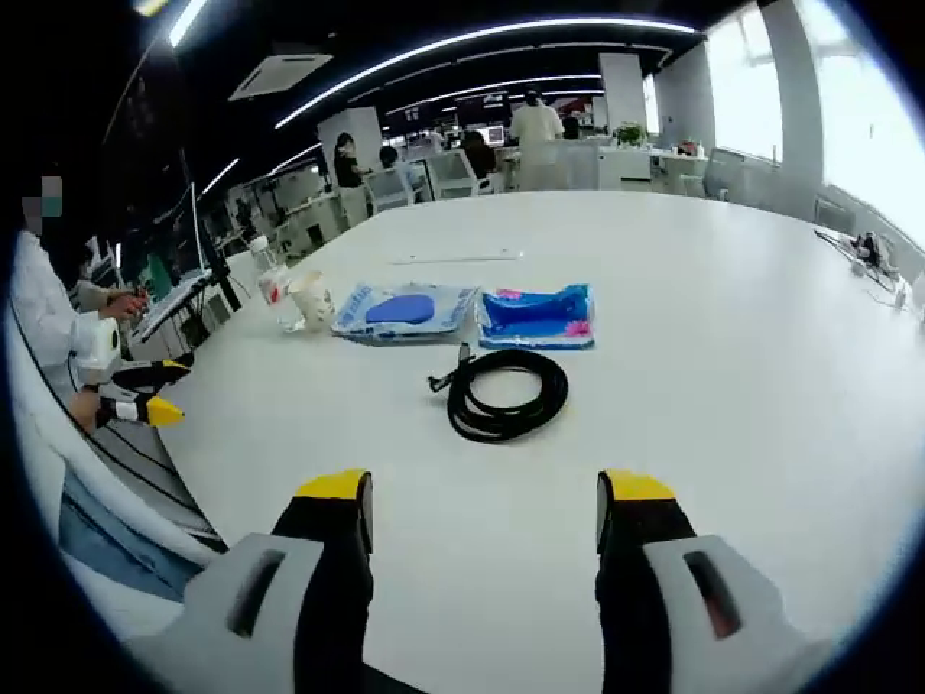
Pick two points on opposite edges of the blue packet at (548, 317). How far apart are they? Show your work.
Actual span ≈ 13.3 cm
Edges: (479, 321), (593, 316)
Apparent span = √((593 − 479)² + (321 − 316)²) = 114 px
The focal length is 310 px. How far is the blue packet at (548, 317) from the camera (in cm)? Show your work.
Distance from the camera = focal length × actual span / apparent span = 310 × 13.3 / 114 = 36.2 cm
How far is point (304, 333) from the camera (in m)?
0.461
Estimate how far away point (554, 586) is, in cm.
14.0
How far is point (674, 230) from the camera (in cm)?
54.1
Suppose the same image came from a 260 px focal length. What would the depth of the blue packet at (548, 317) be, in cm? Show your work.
Distance from the camera = focal length × actual span / apparent span = 260 × 13.3 / 114 = 30.3 cm
